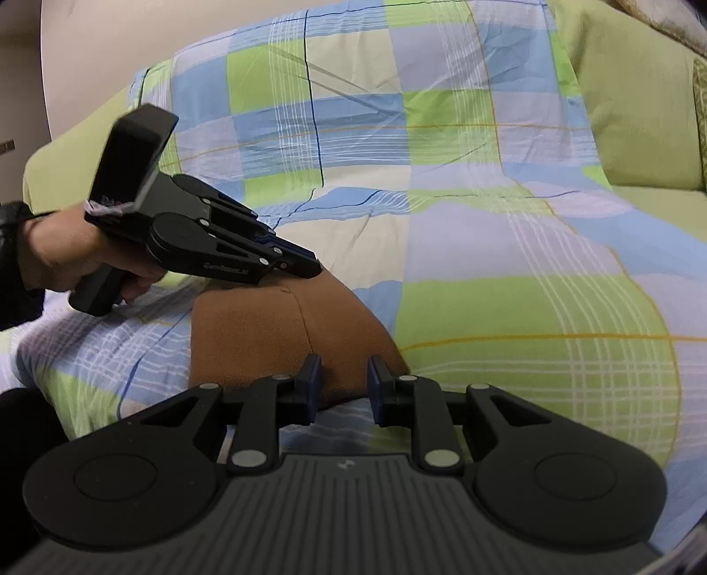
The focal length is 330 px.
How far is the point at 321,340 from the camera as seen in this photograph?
6.20 inches

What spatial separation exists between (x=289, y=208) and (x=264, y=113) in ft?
0.855

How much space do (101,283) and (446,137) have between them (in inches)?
22.77

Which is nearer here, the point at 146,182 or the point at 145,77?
the point at 146,182

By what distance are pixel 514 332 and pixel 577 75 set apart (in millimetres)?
628

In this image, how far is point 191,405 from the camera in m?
0.078

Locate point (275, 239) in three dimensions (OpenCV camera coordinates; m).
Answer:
(-0.059, -0.040, 0.269)

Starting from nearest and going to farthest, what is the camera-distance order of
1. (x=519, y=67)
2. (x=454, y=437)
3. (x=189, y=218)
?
1. (x=454, y=437)
2. (x=189, y=218)
3. (x=519, y=67)

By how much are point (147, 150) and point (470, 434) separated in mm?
204

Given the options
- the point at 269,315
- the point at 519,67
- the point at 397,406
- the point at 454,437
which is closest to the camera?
the point at 454,437

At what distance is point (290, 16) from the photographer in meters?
0.528

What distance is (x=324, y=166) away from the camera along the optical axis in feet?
2.012

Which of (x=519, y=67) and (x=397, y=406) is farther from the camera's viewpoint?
(x=519, y=67)

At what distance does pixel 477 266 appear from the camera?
0.750 ft

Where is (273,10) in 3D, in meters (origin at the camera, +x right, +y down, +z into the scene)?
(-0.226, -0.848, 0.726)

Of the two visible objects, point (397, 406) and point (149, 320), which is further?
point (149, 320)

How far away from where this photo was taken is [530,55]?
0.436 metres

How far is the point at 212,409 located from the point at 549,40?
741 mm

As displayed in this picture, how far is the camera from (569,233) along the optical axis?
243 millimetres

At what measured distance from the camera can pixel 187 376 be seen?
169 millimetres

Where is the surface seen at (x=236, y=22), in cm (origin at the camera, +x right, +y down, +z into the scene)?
(-35.3, -84.3, 75.2)

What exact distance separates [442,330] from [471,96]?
531 mm

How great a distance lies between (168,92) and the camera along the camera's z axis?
591mm
